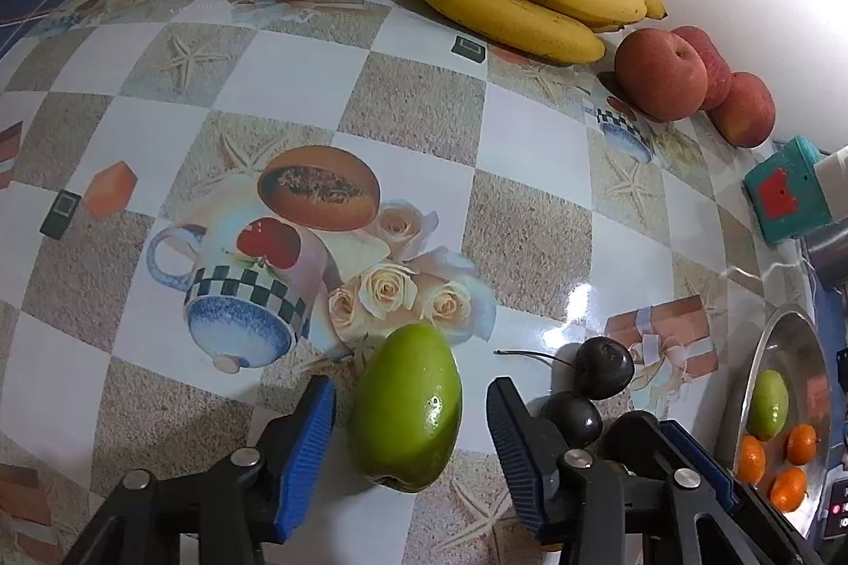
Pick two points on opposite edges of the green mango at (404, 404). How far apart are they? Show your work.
Physical size ≈ 3.5 cm
Edge pixels: (355, 392), (461, 419)
Size in pixels = √((461 - 355)² + (419 - 392)²) = 109 px
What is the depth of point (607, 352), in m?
0.144
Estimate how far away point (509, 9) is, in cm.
18.6
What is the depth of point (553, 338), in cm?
16.0
